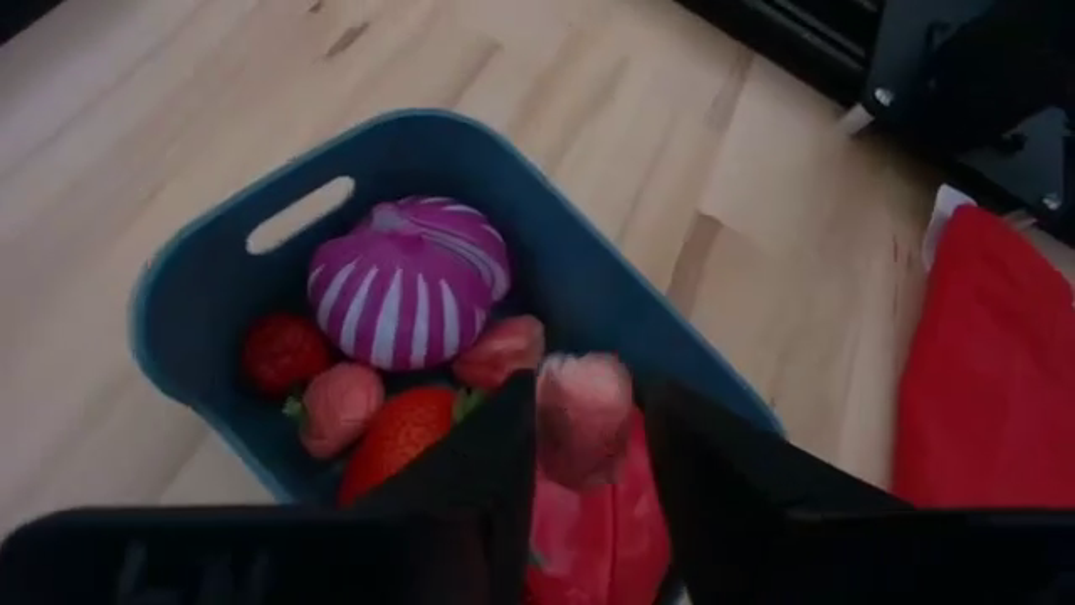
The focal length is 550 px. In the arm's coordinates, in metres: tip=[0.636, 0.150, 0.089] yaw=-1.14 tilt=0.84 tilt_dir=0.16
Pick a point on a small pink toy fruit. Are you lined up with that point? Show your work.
Small pink toy fruit: pixel (585, 409)
Going straight down, the gripper lands at: (591, 402)
Offset right in the image: about -0.005 m
Offset up in the image: about -0.003 m
Image right, in the arm's axes = (cos(yaw), sin(yaw)) = (cos(-1.14), sin(-1.14)) = (0.418, -0.909)
Image up, in the arm's axes = (-sin(yaw), cos(yaw)) = (0.909, 0.418)
Move = offset right * image right + offset up * image up = -0.005 * (0.418, -0.909) + (-0.003) * (0.909, 0.418) = (-0.005, 0.003) m
Target = tip + move = (0.636, 0.150) + (-0.005, 0.003) = (0.631, 0.153) m
Length of the move = sqrt((-0.005)^2 + 0.003^2) = 0.006 m
Lined up (within 0.02 m)? 0.006 < 0.02, so yes
